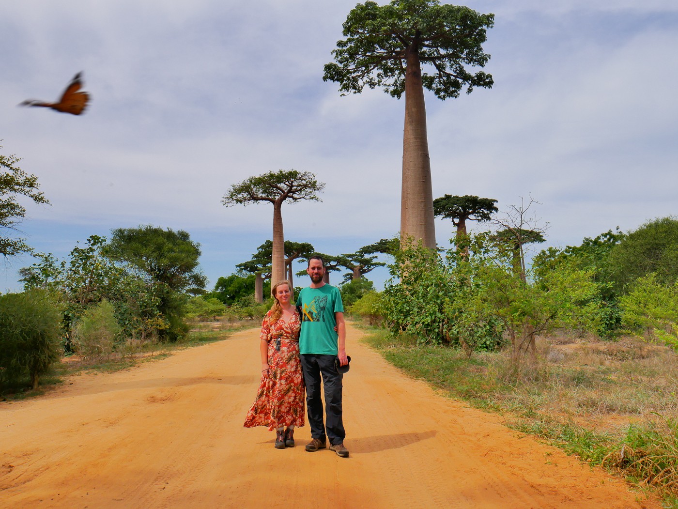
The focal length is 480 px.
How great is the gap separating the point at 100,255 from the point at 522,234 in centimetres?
997

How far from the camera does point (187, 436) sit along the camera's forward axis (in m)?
4.16

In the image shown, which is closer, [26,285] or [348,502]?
[348,502]

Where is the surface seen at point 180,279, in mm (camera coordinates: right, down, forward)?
(-6843, 1069, 20875)

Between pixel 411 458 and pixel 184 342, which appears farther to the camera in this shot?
pixel 184 342

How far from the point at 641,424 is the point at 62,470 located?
438cm

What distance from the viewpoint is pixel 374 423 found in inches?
181

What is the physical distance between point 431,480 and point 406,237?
10122 millimetres

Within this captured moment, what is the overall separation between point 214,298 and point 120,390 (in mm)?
32998

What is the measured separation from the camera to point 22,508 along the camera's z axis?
2.71 metres

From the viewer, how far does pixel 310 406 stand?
3.75 m

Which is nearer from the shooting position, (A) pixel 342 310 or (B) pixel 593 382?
(A) pixel 342 310

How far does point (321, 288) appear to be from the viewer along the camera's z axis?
3.84 meters

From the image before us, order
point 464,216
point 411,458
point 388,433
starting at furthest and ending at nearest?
point 464,216 → point 388,433 → point 411,458

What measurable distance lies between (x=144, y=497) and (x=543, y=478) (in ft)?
8.16

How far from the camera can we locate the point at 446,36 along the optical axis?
14.4m

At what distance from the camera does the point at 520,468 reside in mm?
3293

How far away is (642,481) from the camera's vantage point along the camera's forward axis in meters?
2.95

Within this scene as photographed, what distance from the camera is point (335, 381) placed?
3.65 m

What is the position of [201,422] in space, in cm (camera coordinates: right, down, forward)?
(-133, 162, 467)

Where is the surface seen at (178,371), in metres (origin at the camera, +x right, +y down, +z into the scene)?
(-2.68, 1.95, 8.07)

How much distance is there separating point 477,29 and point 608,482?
45.4ft

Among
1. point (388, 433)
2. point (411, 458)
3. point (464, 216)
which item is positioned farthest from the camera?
point (464, 216)
